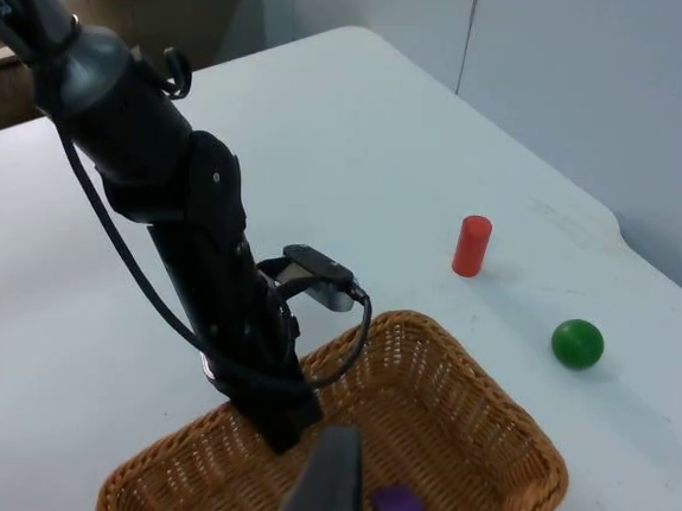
> Please report the distance between the lens and the cylinder located at 472,244. Use millimetres. Leave out the unit.
708
> The ball located at 579,343 is how far from the camera? Use millimetres. Leave out the unit.
642
> Given the spot at pixel 132,90 and the basket located at 440,427, return the one closer to the camera.
spot at pixel 132,90
> How much is the distance from the cylinder located at 472,244 to the spot at pixel 132,90? Use millimetres. Leave out the unit.
416
> Could you estimate how far the spot at pixel 254,205 is from the camera? Use millimetres. Leave out the unit.
795
> Tell me the distance from the viewpoint to the spot at pixel 344,23. Use millimetres. Leave out the unit.
1145
> how far away is the basket located at 440,427 from the ball located at 579,343
Use millimetres. Leave out the unit.
150
> Estimate how far the spot at pixel 578,202 lies from the spot at pixel 254,205 in the physical scene. Use millimetres. Leave out the unit.
370
